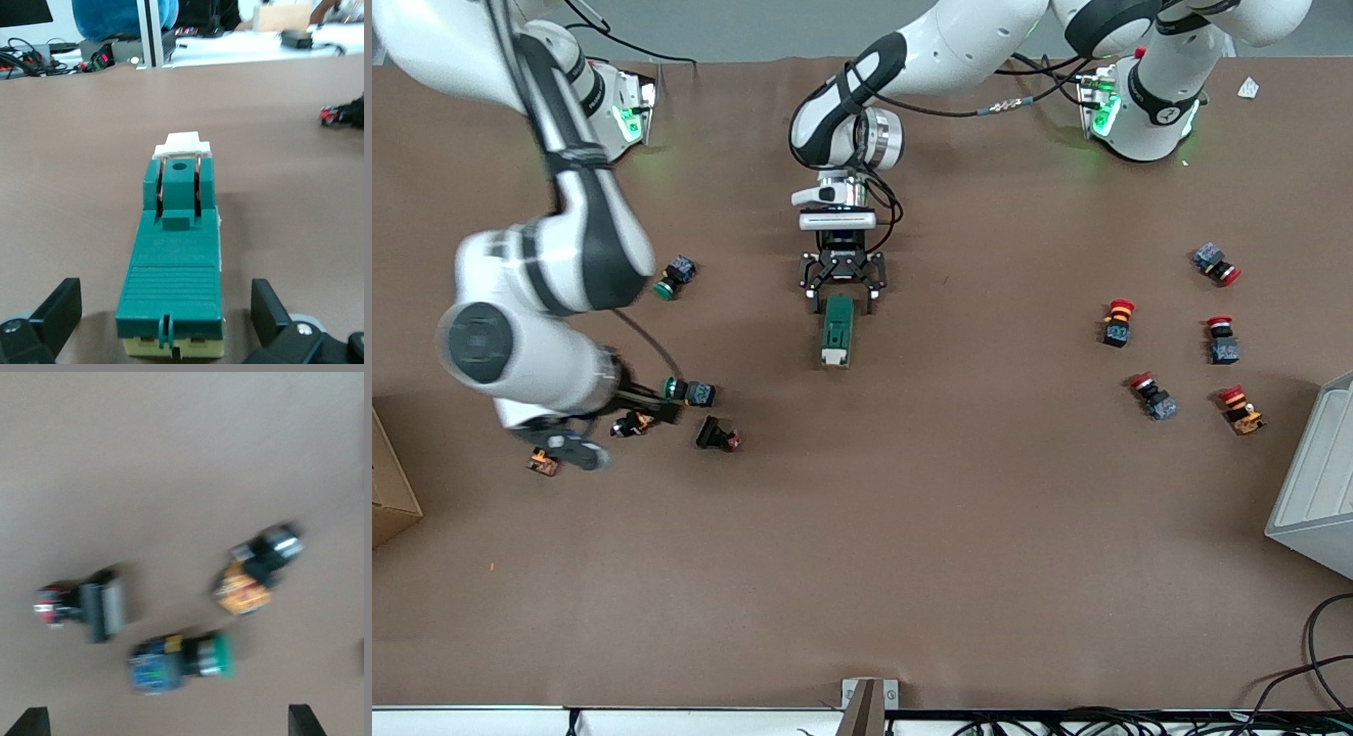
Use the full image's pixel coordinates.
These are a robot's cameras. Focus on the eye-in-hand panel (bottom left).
Question: remaining end effector advance to the green-capped push-button near x=178, y=663? No need to be exact.
Answer: 15 cm

